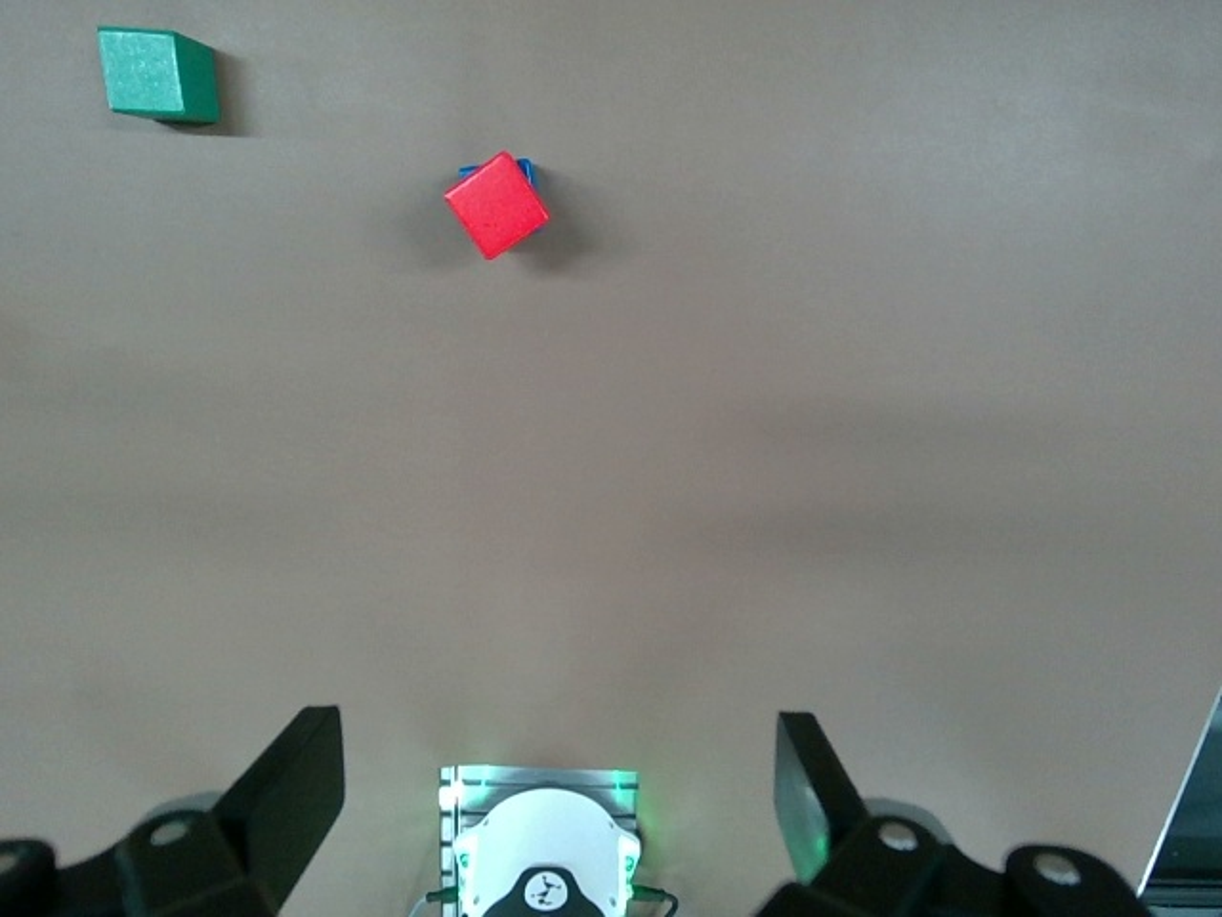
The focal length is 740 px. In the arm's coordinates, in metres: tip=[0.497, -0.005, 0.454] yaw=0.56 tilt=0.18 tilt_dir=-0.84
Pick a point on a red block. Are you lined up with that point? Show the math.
Red block: at (497, 205)
Where the gripper would land: (578, 370)
Error right in the image: about -0.047 m
Error up in the image: about 0.124 m
Image right, in the arm's axes = (cos(yaw), sin(yaw)) = (cos(0.56), sin(0.56)) = (0.847, 0.531)
Image up, in the arm's axes = (-sin(yaw), cos(yaw)) = (-0.531, 0.847)
Move = error right * image right + error up * image up = -0.047 * (0.847, 0.531) + 0.124 * (-0.531, 0.847) = (-0.106, 0.080) m
Target = tip + move = (0.497, -0.005) + (-0.106, 0.080) = (0.391, 0.075) m
Length of the move = sqrt((-0.106)^2 + 0.080^2) = 0.133 m
Lined up (within 0.02 m)? 0.133 >= 0.02, so no
